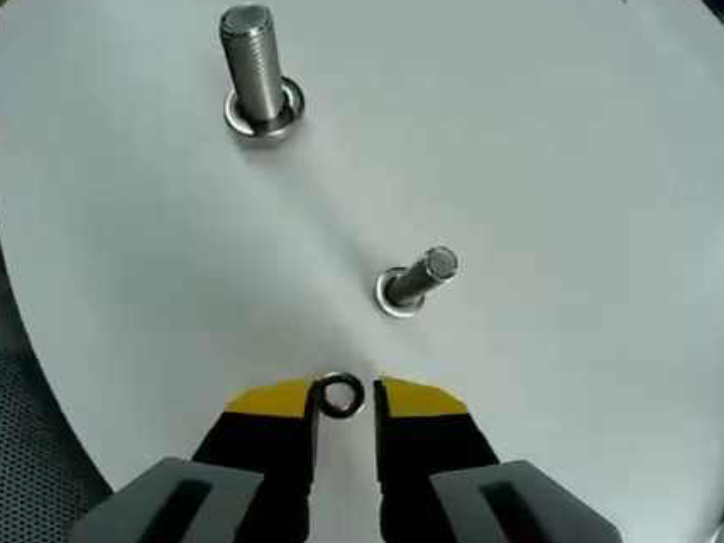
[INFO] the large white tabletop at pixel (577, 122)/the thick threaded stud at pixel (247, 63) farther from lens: the large white tabletop
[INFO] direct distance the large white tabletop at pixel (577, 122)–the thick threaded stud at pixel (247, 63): 19.3 cm
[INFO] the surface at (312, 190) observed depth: 15.2 cm
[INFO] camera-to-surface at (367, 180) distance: 15.6 cm
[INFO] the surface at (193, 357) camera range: 13.3 cm
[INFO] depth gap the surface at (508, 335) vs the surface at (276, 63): 3.5 cm
